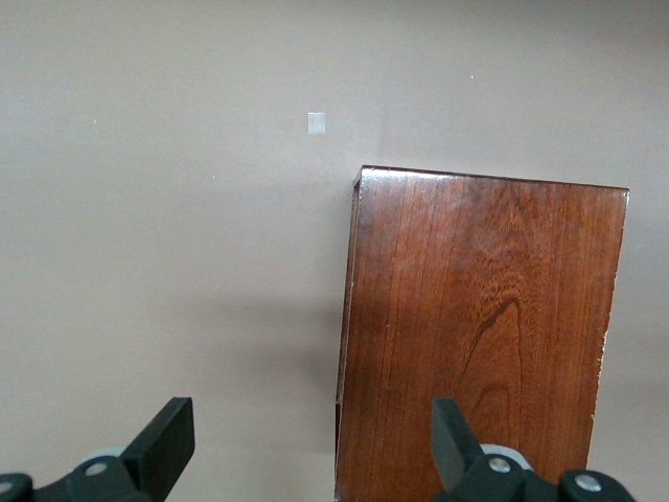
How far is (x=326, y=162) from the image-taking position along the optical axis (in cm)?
58.0

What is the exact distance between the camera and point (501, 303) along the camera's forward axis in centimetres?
39.2

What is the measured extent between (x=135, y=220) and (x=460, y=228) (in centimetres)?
45.7

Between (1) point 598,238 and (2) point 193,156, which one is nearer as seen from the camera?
(1) point 598,238

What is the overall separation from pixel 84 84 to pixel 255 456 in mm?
600

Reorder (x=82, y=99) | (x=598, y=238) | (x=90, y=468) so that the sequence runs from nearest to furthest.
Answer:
1. (x=90, y=468)
2. (x=598, y=238)
3. (x=82, y=99)

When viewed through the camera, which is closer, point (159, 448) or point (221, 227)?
point (159, 448)

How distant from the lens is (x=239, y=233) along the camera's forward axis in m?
0.59

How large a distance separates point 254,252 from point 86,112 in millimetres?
307

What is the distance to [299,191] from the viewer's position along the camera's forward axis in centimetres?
58.4

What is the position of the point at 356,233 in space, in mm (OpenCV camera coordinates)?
(18, -21, 383)

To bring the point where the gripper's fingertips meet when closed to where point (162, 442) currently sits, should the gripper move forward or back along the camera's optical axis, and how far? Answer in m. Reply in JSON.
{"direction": "back", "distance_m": 0.039}

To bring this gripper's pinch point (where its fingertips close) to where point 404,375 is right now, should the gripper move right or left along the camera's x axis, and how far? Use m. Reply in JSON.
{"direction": "right", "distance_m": 0.075}

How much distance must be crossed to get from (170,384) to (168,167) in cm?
32.3

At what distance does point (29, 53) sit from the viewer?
0.56 m

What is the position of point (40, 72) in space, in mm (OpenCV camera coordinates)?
(-414, -255, 559)

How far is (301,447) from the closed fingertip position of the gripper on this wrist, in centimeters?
51.7

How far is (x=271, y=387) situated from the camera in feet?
2.01

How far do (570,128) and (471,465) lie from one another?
60.8 cm

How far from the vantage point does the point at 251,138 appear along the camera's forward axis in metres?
0.57

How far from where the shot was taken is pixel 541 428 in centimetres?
40.7

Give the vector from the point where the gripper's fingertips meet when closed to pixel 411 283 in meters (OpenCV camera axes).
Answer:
(0.081, -0.035, 0.224)

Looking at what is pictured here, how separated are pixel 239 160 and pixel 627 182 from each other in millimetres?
566

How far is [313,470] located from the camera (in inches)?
24.70

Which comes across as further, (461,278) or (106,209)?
(106,209)

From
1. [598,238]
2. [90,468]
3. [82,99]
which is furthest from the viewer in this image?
[82,99]

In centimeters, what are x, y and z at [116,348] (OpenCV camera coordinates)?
(-33.2, 14.0, 60.4)
